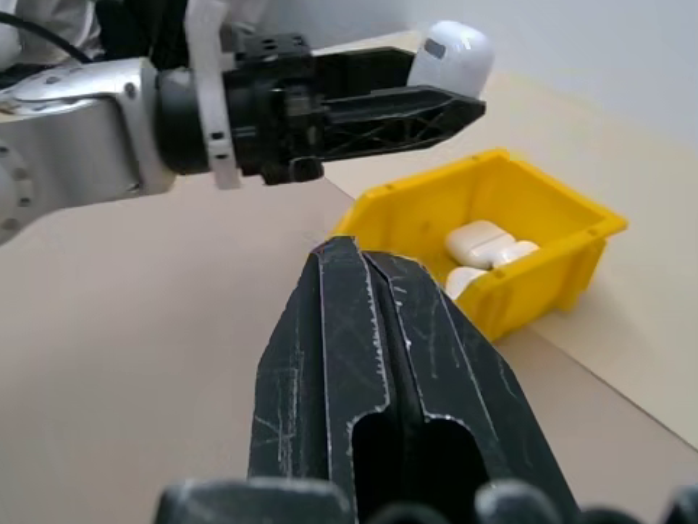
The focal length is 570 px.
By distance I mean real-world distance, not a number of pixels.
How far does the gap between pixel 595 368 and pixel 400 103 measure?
0.806ft

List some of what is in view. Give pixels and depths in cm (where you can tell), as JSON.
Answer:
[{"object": "case", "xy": [452, 57], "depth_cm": 24.5}, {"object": "bin", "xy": [543, 245]}]

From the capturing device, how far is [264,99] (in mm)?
236

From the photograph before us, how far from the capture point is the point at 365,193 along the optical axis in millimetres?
371

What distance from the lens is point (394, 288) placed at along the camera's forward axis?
77mm

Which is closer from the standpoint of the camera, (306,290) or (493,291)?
(306,290)

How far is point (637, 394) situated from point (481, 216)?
0.529ft

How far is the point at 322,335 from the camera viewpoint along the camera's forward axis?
0.221ft

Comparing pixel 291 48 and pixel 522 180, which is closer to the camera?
pixel 291 48

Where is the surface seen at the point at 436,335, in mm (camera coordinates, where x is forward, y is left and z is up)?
(69, -10, -9)

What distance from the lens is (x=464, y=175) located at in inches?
16.38

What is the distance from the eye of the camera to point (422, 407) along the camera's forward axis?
61mm

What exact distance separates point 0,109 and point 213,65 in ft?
0.277

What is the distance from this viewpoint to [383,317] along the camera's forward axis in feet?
0.235

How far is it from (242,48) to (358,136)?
6.3 centimetres

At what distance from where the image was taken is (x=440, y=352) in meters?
0.067

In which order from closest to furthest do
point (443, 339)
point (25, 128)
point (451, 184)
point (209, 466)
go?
point (443, 339), point (25, 128), point (209, 466), point (451, 184)

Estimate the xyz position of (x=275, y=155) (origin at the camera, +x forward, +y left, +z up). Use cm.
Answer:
(24.9, 3.2, 4.7)
